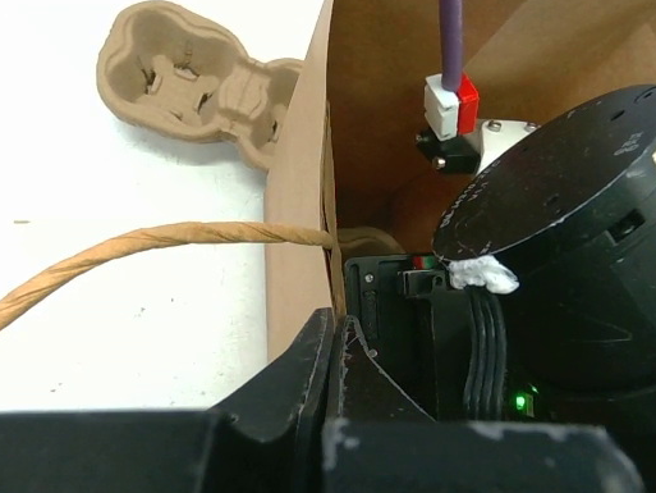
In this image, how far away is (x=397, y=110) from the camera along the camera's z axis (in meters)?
0.269

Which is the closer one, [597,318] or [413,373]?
[597,318]

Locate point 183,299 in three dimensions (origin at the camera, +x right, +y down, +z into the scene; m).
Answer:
(-0.119, 0.043, 0.419)

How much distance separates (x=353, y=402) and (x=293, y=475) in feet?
0.099

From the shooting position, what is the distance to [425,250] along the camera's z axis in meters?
0.376

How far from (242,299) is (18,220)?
0.182 meters

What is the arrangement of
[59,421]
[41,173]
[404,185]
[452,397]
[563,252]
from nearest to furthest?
1. [59,421]
2. [563,252]
3. [452,397]
4. [404,185]
5. [41,173]

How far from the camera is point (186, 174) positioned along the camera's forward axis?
0.443 meters

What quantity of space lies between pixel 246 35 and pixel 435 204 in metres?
0.267

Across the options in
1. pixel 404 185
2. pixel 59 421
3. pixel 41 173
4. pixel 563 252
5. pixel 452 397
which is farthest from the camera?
pixel 41 173

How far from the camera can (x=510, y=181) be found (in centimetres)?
13.5

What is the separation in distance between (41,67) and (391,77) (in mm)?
338

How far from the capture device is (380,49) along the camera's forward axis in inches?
8.49

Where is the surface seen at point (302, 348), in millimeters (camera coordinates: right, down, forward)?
(-5, 22, 110)

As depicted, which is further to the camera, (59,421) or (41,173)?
(41,173)

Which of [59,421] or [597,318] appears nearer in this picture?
[59,421]

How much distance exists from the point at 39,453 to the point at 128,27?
0.433 meters

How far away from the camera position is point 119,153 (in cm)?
43.2

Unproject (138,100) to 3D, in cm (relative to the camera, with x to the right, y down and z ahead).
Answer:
(-15.7, -12.1, 42.9)

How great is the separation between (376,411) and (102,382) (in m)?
0.369

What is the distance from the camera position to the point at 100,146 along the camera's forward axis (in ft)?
1.406

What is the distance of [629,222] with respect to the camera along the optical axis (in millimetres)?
95

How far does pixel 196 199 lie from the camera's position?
0.440 meters
